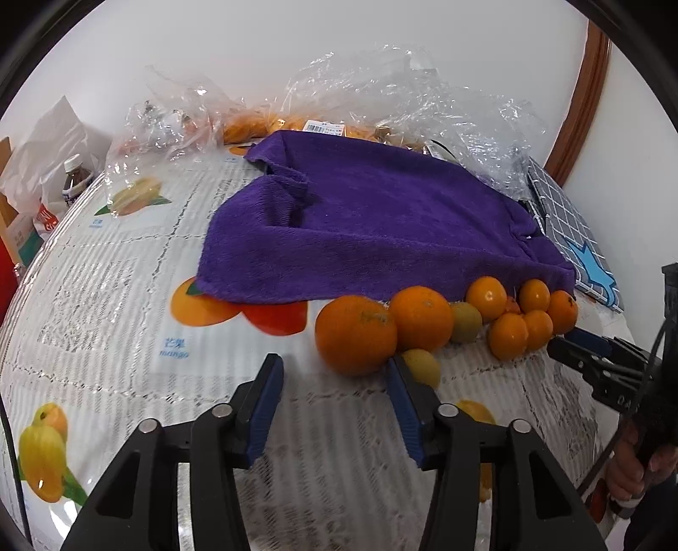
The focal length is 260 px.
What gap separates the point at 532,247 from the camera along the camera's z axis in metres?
0.26

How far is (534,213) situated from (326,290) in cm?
39.2

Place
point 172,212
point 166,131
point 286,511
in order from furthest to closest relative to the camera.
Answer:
point 166,131 → point 172,212 → point 286,511

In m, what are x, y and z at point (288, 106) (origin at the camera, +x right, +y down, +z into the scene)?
(-0.069, -0.281, 0.312)

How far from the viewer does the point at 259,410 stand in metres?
0.08

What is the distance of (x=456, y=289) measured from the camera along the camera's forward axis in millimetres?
172

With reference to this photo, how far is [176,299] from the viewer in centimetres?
13.5

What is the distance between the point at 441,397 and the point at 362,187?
0.22m

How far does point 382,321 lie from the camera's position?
119 mm

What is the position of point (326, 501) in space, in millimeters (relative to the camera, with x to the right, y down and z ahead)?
(-4, 89, 86)

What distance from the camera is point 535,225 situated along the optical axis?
0.854 feet

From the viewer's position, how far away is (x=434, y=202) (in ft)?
0.91

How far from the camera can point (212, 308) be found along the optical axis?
0.14 metres

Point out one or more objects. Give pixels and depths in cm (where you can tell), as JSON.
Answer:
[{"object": "purple towel", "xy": [365, 225], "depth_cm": 21.2}, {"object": "large orange", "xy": [355, 335], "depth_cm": 11.2}, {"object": "small yellow-green fruit", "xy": [422, 367], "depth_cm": 11.9}, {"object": "bottle", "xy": [76, 178]}]

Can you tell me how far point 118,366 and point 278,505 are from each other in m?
0.11

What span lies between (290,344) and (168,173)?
0.24 metres

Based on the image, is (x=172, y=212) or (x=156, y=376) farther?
(x=172, y=212)

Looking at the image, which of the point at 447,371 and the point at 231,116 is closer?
the point at 447,371
